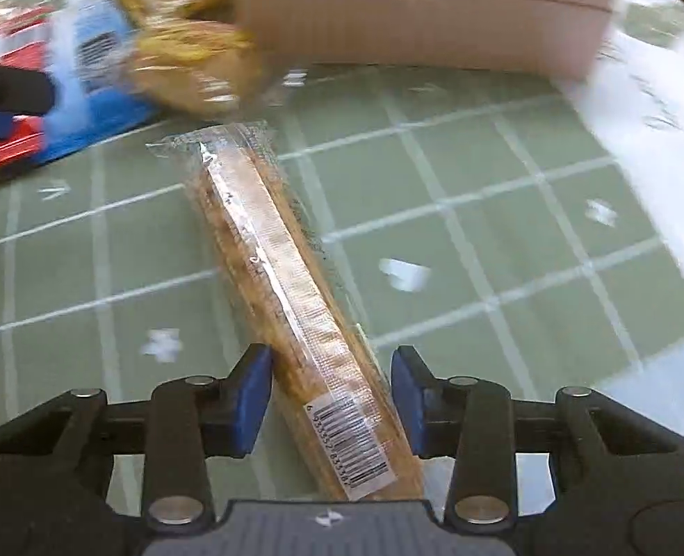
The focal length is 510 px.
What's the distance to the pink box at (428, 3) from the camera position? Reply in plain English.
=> From where the picture was taken, the pink box at (428, 3) is about 8.9 inches away.
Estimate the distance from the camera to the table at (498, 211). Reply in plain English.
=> As far as I can tell, the table at (498, 211) is 8.6 inches from the camera.
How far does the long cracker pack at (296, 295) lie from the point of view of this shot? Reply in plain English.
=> The camera is separated from the long cracker pack at (296, 295) by 5.4 inches.
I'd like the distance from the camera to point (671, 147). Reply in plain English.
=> Relative to the camera, point (671, 147) sits at a depth of 9.3 inches.
